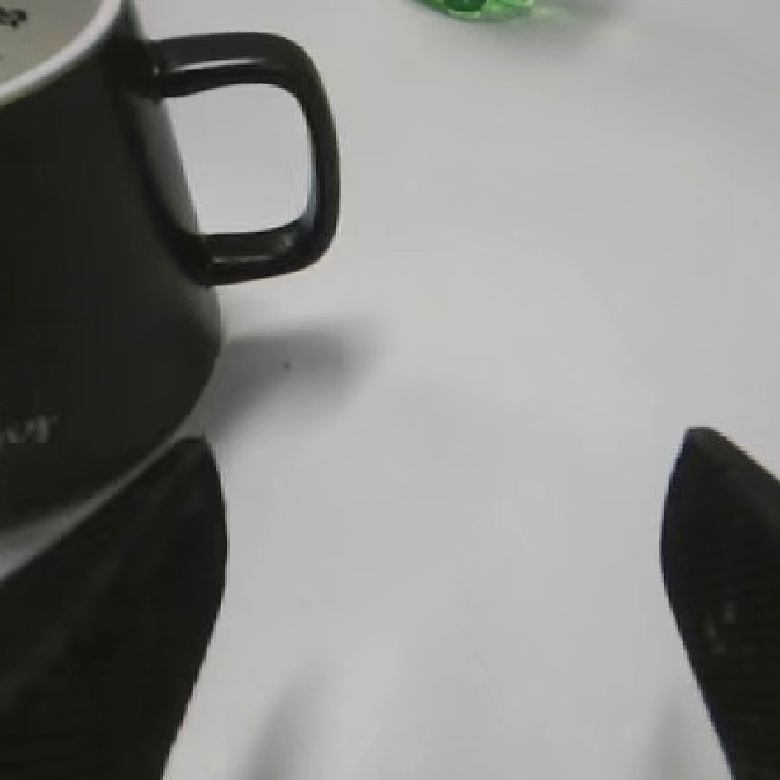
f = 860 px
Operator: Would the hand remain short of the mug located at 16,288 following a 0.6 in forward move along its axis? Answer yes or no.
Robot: yes
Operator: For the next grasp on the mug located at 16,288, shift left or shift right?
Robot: left
